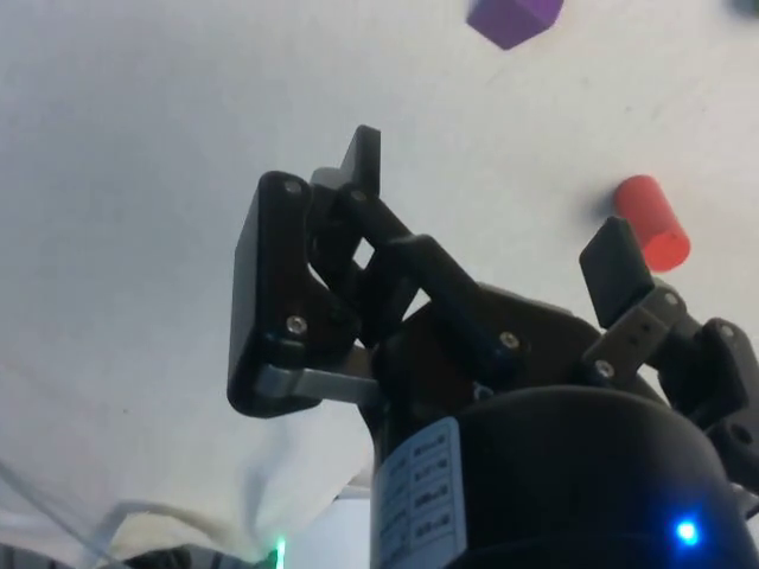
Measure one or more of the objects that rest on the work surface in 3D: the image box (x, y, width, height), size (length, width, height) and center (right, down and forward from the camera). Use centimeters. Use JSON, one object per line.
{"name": "red cylinder", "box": [614, 175, 77, 98], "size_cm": [2.9, 2.6, 6.1], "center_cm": [16.2, -3.9, 43.5]}

